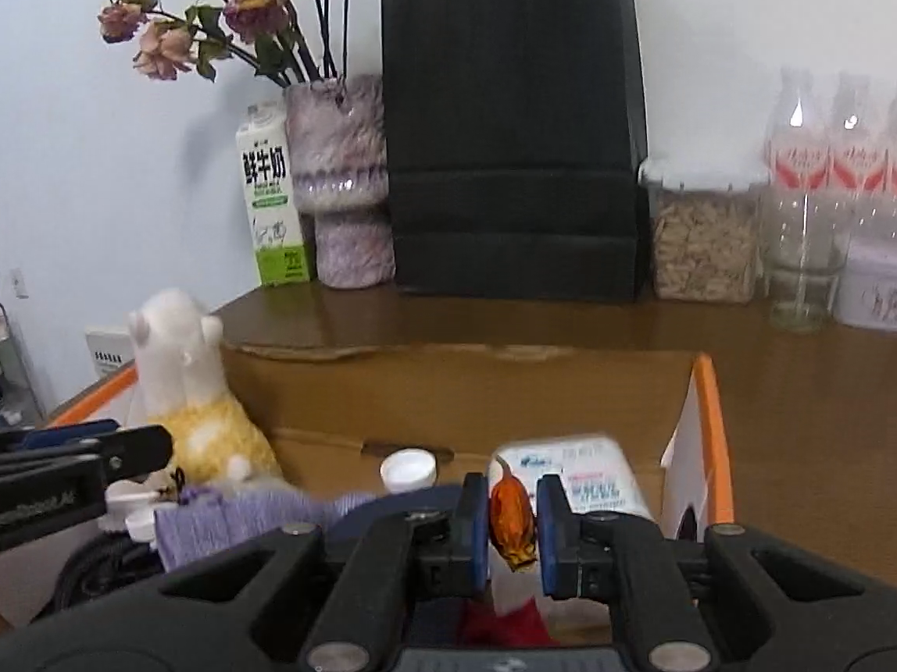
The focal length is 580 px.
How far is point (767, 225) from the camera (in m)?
0.474
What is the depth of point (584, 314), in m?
0.525
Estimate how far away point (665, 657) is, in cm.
5.6
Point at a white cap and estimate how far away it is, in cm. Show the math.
Location: (408, 468)
Endpoints: (380, 475), (436, 464)
Size in the image = √((436 − 380)² + (475 − 464)²) = 57 px
Physical size ≈ 3.1 cm
Depth = focal length × physical size / size in the image = 580 × 3.1 / 57 = 31.5 cm
